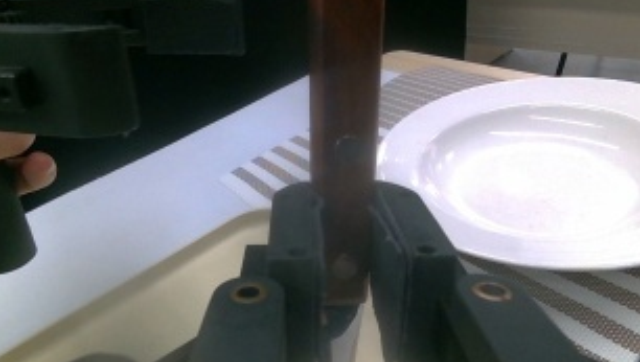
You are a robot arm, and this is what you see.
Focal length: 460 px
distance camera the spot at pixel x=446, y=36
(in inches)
50.0 in.
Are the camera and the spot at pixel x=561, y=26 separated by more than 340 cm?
No.
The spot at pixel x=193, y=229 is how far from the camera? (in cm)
36.3 cm.
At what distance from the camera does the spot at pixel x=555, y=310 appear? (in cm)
23.8 cm.
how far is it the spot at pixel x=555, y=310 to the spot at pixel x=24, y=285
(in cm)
37.1 cm.
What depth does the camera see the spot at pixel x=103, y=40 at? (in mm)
87 mm.
